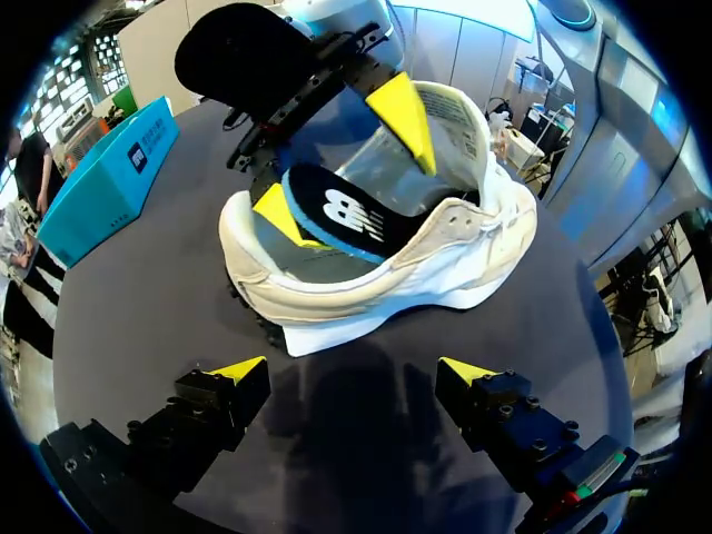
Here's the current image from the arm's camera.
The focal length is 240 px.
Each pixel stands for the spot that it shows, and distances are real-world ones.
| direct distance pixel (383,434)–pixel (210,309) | 189 millimeters |
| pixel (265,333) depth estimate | 188 millimeters |
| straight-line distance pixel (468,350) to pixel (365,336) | 92 millimeters |
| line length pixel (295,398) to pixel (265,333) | 62 millimeters |
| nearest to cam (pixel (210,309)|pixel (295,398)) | pixel (295,398) |
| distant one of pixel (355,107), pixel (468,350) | pixel (355,107) |
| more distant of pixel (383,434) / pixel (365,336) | pixel (365,336) |
